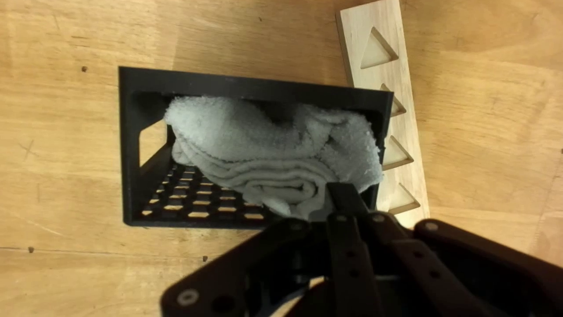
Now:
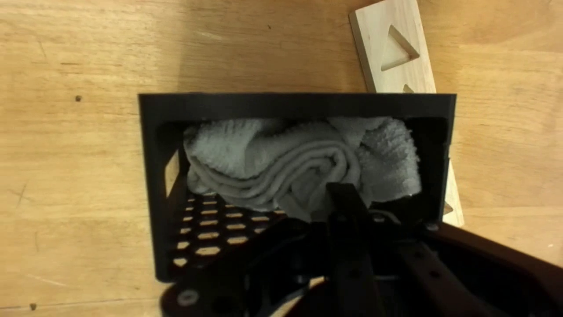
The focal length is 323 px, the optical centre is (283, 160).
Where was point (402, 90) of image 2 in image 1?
[379, 88]
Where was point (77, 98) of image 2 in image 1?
[83, 69]
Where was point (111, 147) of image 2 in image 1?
[110, 115]
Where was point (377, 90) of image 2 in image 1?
[355, 86]
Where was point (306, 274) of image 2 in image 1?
on the gripper
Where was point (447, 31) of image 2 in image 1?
[429, 36]
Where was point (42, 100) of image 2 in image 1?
[53, 68]
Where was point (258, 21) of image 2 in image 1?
[251, 13]
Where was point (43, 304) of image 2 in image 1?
[39, 248]
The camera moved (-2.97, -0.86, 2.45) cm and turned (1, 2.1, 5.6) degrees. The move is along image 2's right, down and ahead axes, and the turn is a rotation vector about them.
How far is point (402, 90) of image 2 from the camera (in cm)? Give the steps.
Same point in image 1: (379, 88)
Lens distortion: small
Corrected for the turn = (379, 88) rotated by (-1, -2.1, -5.6) degrees = (359, 86)
Shift in x = 359 − 402 = -43 px
Pixels from centre = 359 − 283 = 76 px
Depth = (focal length × move right − pixels from centre × move ahead) / shift = (323 × (-2.97) − 76 × 2.45) / (-43) = (-959.31 − 186.2) / (-43) = -1145.51 / (-43) = 26.6 cm
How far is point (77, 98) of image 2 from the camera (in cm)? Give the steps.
Same point in image 1: (83, 69)
Lens distortion: small
Corrected for the turn = (83, 69) rotated by (-1, -2.1, -5.6) degrees = (59, 94)
Shift in x = 59 − 77 = -18 px
Pixels from centre = 59 − 283 = -224 px
Depth = (focal length × move right − pixels from centre × move ahead) / shift = (323 × (-2.97) − (-224) × 2.45) / (-18) = (-959.31 − (-548.8)) / (-18) = -410.51 / (-18) = 22.8 cm
